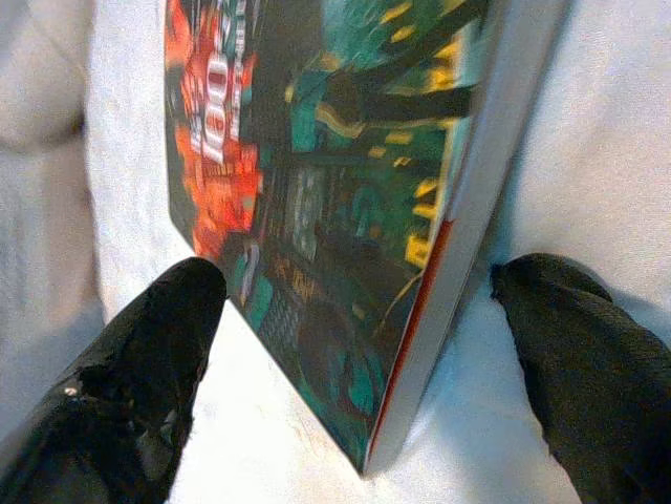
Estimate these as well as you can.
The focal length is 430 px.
Pixel [214, 29] sits 17 centimetres from the camera.
From the viewpoint of this photo, pixel [186, 289] is 8 centimetres away.
Taking depth into account, pixel [186, 289] and pixel [52, 298] are 64 centimetres apart.
The range from the camera to pixel [52, 298] is 60 centimetres.
